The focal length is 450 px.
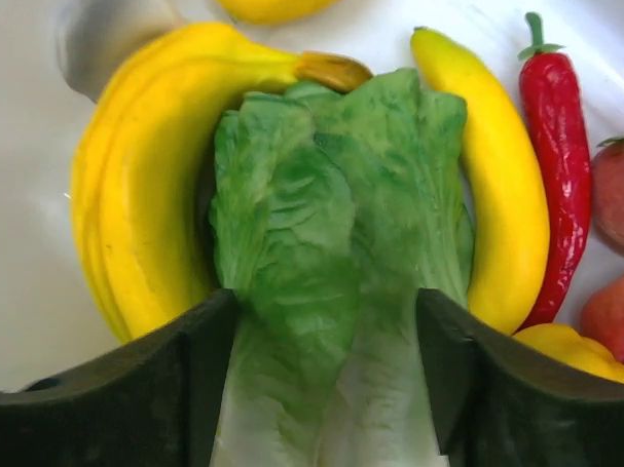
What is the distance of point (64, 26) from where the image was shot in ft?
0.57

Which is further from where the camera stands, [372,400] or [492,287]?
[492,287]

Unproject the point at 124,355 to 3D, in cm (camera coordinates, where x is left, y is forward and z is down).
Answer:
(3.8, 9.3, 2.5)

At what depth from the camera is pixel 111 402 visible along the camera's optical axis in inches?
2.80

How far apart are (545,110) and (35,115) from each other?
0.25 metres

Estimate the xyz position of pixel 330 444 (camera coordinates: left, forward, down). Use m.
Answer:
(-0.006, 0.143, 0.069)

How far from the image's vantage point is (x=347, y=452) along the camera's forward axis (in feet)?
0.47

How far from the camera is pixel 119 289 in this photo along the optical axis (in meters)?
0.16

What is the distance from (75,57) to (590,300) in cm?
24.5

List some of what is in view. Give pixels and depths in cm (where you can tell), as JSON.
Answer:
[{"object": "green lettuce", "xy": [340, 197], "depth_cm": 13.6}, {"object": "yellow fruit", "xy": [269, 3]}, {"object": "red chili", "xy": [557, 177], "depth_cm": 19.2}]

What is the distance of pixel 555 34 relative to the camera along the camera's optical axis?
21.8 centimetres

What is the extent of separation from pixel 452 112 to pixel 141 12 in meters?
0.13

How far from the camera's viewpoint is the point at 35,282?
24.0 centimetres

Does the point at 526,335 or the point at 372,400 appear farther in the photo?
the point at 526,335

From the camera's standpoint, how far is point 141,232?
0.524 feet

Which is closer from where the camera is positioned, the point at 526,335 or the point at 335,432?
the point at 335,432

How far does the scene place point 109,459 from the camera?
2.78 inches

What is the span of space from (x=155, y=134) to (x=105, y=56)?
51 millimetres
